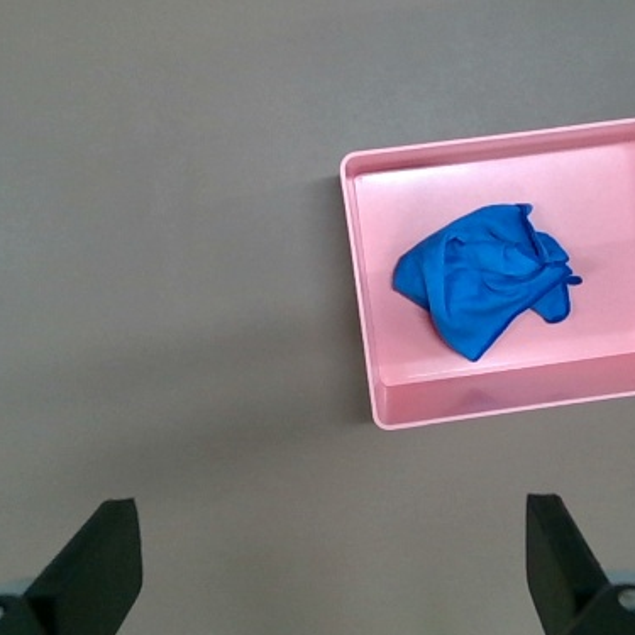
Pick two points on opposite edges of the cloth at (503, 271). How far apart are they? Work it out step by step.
Physical size ≈ 14.5 cm
Opposite edges: (428, 312), (558, 243)
Size in pixels = √((558 − 428)² + (312 − 243)²) = 147 px
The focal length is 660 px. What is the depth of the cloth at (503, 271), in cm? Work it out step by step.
Distance from the camera = focal length × physical size ÷ size in pixels = 660 × 14.5 ÷ 147 = 65.1 cm
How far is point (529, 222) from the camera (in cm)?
63.7
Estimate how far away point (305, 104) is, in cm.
64.3
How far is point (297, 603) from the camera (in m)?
0.695
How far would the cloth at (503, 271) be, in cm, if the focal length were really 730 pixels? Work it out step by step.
Distance from the camera = focal length × physical size ÷ size in pixels = 730 × 14.5 ÷ 147 = 72.0 cm
